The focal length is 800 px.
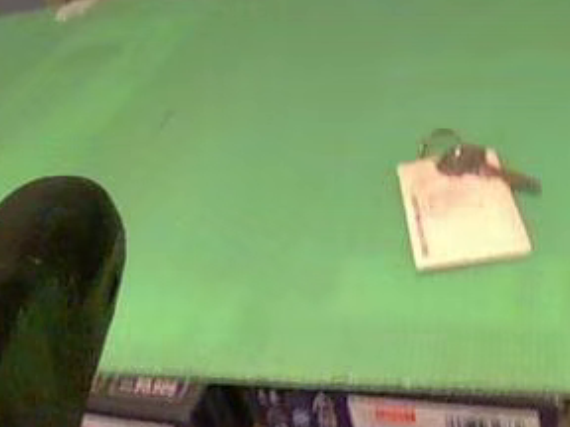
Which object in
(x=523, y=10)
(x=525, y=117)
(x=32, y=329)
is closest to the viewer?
(x=32, y=329)

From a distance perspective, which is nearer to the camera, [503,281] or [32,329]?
[32,329]

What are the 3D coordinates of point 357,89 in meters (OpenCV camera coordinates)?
(0.045, -0.078, 0.499)

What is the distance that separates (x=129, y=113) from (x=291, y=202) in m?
0.18

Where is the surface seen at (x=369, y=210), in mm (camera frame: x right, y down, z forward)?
(42, -2, 402)

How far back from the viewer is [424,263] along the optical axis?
363 mm

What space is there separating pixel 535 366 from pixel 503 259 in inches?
2.30

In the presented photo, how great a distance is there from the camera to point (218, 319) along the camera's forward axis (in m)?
0.37

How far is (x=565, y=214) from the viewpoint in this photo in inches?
14.29

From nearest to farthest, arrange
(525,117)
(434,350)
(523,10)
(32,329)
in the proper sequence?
(32,329) → (434,350) → (525,117) → (523,10)

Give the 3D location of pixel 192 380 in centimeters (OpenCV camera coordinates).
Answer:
(-4.0, 7.2, 35.4)

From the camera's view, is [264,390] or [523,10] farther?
[523,10]

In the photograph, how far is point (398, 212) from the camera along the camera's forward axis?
0.40 meters

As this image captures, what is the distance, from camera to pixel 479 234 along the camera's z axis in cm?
36.7

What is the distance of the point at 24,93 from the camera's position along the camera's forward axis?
0.64 m

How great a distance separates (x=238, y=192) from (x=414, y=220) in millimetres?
107

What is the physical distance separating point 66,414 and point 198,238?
1.117 feet

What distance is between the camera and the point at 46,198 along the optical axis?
0.09m

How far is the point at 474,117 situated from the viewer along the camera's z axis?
1.439 feet

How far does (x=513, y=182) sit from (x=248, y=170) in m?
0.15

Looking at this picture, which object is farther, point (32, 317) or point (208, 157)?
point (208, 157)

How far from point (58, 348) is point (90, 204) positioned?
0.067 feet

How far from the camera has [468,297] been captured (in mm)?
342
